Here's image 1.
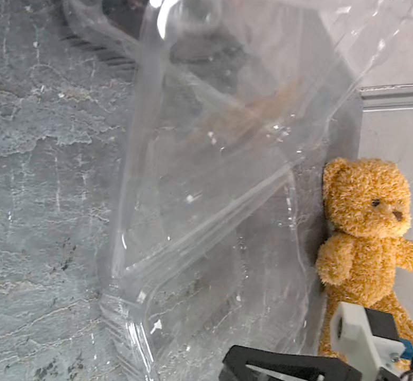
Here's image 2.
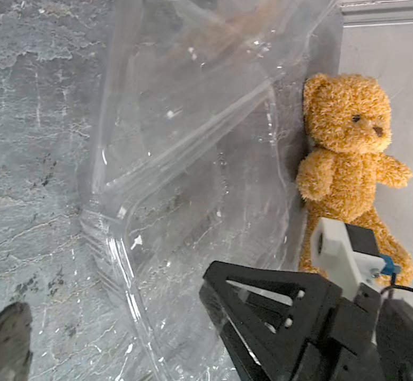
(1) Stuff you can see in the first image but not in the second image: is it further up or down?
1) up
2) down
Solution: 1
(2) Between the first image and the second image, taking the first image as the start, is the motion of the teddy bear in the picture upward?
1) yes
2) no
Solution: 1
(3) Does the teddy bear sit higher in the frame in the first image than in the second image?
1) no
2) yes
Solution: 1
